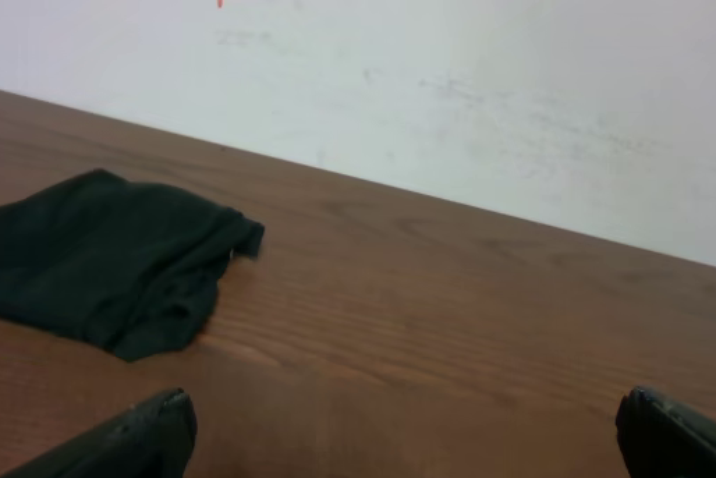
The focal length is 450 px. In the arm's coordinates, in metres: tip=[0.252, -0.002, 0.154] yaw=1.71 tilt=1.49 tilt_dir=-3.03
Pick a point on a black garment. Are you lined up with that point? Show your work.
Black garment: pixel (94, 259)
Where the gripper would land if it went straight down: below the image
Offset right in the image ≈ -0.183 m
Offset up in the image ≈ 0.196 m
Image right, in the arm's axes = (cos(yaw), sin(yaw)) = (cos(1.71), sin(1.71)) = (-0.139, 0.990)
Image up, in the arm's axes = (-sin(yaw), cos(yaw)) = (-0.990, -0.139)
Move = offset right · image right + offset up · image up = -0.183 · (-0.139, 0.990) + 0.196 · (-0.990, -0.139) = (-0.169, -0.208) m
Goal = tip + move = (0.252, -0.002) + (-0.169, -0.208) = (0.083, -0.210) m
Length of the move = √((-0.169)² + (-0.208)²) = 0.268 m
Lined up (within 0.02 m)? 0.268 ≥ 0.02, so no
